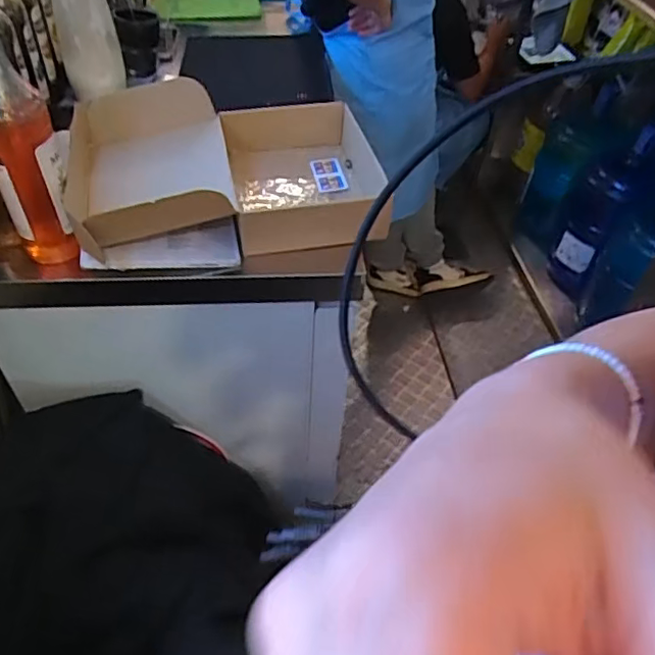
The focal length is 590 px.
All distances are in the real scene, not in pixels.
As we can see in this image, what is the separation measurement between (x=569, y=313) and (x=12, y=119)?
5.582 ft

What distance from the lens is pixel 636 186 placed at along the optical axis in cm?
164.7

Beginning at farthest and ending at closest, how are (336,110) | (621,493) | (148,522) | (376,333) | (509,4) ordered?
1. (509,4)
2. (376,333)
3. (336,110)
4. (148,522)
5. (621,493)

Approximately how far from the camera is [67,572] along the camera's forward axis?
0.77 meters

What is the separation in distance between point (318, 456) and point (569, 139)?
4.480 ft

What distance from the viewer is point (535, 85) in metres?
2.15

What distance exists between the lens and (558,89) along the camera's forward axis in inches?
85.66

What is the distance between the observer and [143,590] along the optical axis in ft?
2.59

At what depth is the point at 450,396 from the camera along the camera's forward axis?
167.2 centimetres

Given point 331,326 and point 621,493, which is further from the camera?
point 331,326

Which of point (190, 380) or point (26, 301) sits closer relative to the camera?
point (26, 301)

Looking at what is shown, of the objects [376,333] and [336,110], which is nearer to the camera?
[336,110]

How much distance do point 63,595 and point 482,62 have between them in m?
2.02

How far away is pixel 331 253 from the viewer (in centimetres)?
82.4

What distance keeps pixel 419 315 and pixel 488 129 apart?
796mm

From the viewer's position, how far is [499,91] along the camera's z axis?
210.3 centimetres

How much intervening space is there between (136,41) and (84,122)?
0.29 meters

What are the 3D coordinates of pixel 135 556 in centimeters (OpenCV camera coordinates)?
(-27.4, 32.6, 81.1)

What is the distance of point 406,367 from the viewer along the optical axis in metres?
1.72

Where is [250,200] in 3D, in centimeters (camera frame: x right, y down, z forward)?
(-11.5, -18.7, 86.9)

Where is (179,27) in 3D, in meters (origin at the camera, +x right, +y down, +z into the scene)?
(-0.337, -0.679, 1.329)

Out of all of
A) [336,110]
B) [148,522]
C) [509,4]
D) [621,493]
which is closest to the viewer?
[621,493]

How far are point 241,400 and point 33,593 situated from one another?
41.2 cm
